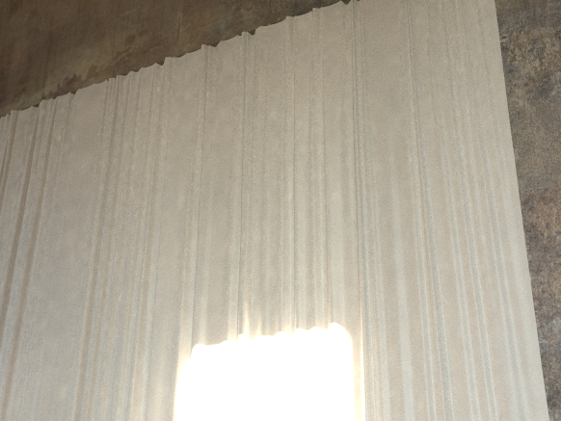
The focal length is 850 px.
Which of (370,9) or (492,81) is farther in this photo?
(370,9)

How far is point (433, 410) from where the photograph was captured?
7688mm

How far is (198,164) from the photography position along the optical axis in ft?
34.2

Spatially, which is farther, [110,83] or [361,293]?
[110,83]

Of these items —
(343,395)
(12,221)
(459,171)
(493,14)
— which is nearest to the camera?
(343,395)

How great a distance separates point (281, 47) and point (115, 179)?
8.79 feet

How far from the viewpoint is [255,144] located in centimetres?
1018

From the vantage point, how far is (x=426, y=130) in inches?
362

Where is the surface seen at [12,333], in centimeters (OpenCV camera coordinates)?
(-337, 154, 1037)

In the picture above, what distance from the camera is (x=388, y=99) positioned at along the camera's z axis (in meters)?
9.58

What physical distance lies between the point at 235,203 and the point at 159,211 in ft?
3.66

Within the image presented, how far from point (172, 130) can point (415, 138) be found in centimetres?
327

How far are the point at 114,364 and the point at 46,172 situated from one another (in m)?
3.34

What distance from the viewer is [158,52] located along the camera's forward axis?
11939 millimetres

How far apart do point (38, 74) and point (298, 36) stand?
4.55 m

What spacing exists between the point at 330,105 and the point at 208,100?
1.74m

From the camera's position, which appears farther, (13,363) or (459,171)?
(13,363)

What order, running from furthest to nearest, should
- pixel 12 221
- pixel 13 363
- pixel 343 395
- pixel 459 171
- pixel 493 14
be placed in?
pixel 12 221 → pixel 13 363 → pixel 493 14 → pixel 459 171 → pixel 343 395

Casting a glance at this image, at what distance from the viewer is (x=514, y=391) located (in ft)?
24.5

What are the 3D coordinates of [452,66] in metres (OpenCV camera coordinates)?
(1.85, -1.54, 9.46)

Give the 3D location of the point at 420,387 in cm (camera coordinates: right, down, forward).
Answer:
(130, 165, 784)

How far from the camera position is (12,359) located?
33.5 feet

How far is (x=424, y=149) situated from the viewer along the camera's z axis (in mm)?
9089
